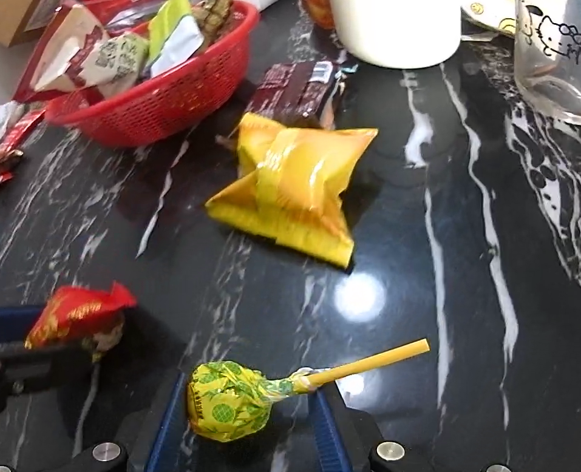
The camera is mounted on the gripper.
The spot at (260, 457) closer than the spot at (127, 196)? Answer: Yes.
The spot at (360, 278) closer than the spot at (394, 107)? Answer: Yes.
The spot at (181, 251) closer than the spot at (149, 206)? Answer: Yes.
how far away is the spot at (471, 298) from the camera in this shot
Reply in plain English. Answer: The depth is 13.9 cm.
